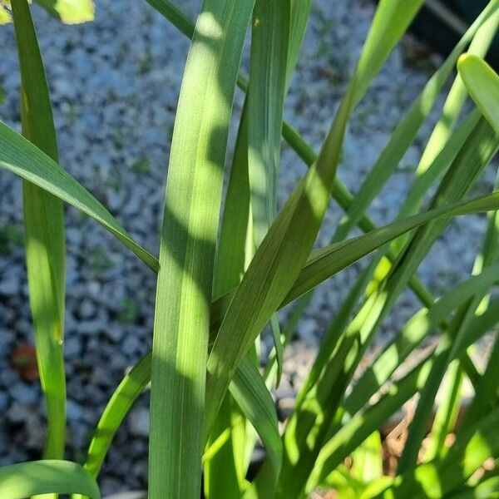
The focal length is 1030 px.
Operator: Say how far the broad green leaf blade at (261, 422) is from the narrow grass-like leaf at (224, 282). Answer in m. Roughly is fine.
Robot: 0.10 m or so.
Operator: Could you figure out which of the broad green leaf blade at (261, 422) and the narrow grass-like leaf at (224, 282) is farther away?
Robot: The narrow grass-like leaf, it's more distant.
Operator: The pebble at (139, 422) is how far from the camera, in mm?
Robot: Close to 754 mm.
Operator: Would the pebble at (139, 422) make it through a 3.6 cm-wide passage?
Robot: Yes.
